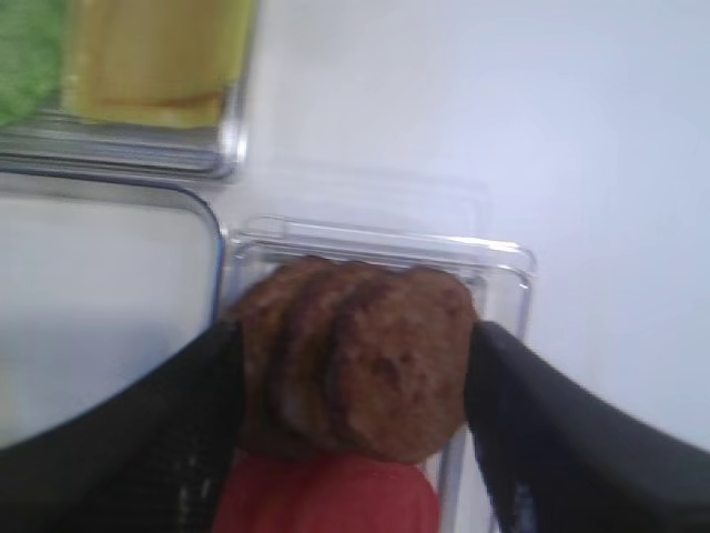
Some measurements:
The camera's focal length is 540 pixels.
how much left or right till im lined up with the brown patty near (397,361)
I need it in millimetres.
18 millimetres right.
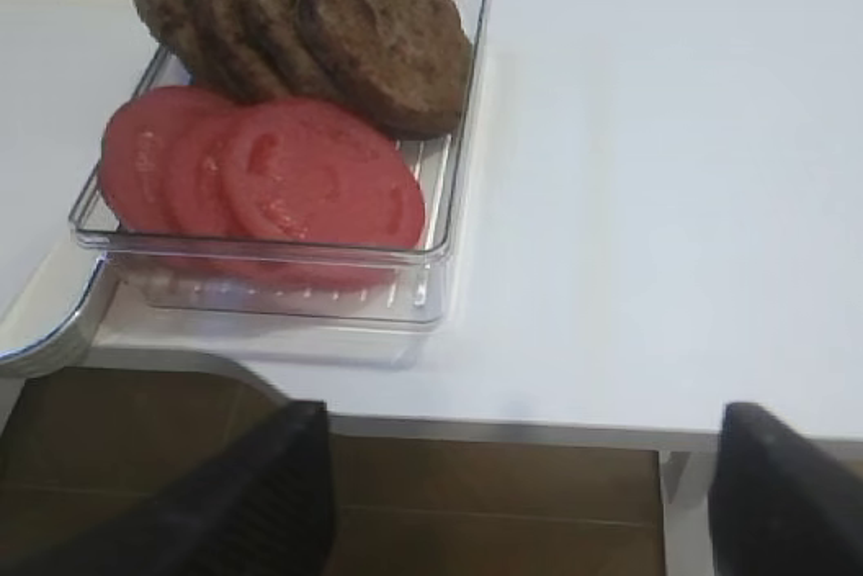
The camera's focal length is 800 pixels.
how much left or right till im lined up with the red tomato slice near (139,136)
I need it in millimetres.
140 millimetres left.
